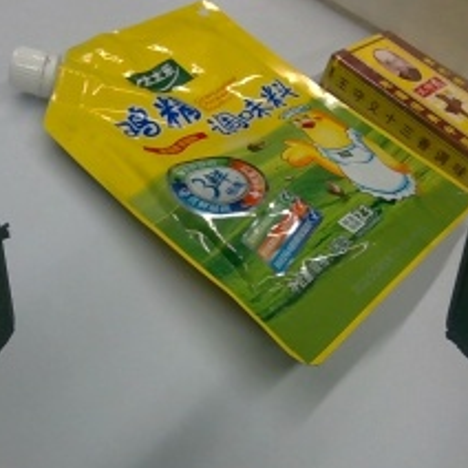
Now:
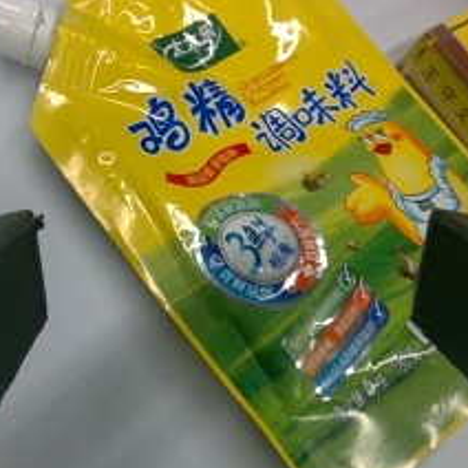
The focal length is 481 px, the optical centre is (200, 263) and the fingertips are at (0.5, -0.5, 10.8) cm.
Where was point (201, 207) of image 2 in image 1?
[171, 165]
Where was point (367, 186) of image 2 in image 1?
[297, 146]
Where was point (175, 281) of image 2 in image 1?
[156, 210]
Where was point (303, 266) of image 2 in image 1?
[251, 192]
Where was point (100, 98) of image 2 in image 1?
[92, 108]
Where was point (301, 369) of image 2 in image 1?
[258, 255]
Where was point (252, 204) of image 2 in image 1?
[210, 162]
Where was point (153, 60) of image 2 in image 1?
[130, 87]
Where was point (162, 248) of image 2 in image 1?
[143, 189]
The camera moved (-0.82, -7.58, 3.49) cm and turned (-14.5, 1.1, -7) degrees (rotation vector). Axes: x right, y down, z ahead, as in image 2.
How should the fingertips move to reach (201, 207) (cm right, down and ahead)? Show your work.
Same point in image 1: (171, 165)
Lens distortion: small
With the camera's turn undone = (171, 165) rotated by (14.5, -1.1, 7) degrees = (180, 25)
Parallax in y = 25 - 207 = -182 px
Pixels from centre = 25 - 263 = -238 px
Depth = (focal length * move down - pixels from centre * move ahead) / parallax = (481 * (-7.58) - (-238) * 3.49) / (-182) = (-3645.98 - (-830.62)) / (-182) = -2815.36 / (-182) = 15.5 cm
Right of the camera = (x - centre x) * depth / focal length = (201 - 200) * 15.5 / 481 = 0.0 cm
Down from the camera = (y - centre y) * depth / focal length = (207 - 263) * 15.5 / 481 = -1.8 cm
Offset = (right, down, depth) - fingertips = (0.0, -1.8, 15.5) - (0.5, -0.5, 10.8) = (-0.5, -1.3, 4.7) cm
Between the fingers? no
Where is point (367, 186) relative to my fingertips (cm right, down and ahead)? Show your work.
Same point in image 1: (297, 146)
Lens distortion: small
With the camera's turn undone = (297, 146) rotated by (14.5, -1.1, 7) degrees = (319, 21)
Parallax in y = 21 - 186 = -165 px
Pixels from centre = 21 - 263 = -242 px
Depth = (focal length * move down - pixels from centre * move ahead) / parallax = (481 * (-7.58) - (-242) * 3.49) / (-165) = (-3645.98 - (-844.58)) / (-165) = -2801.4 / (-165) = 17.0 cm
Right of the camera = (x - centre x) * depth / focal length = (367 - 200) * 17.0 / 481 = 5.9 cm
Down from the camera = (y - centre y) * depth / focal length = (186 - 263) * 17.0 / 481 = -2.7 cm
Offset = (right, down, depth) - fingertips = (5.9, -2.7, 17.0) - (0.5, -0.5, 10.8) = (5.4, -2.2, 6.2) cm
Between the fingers? no
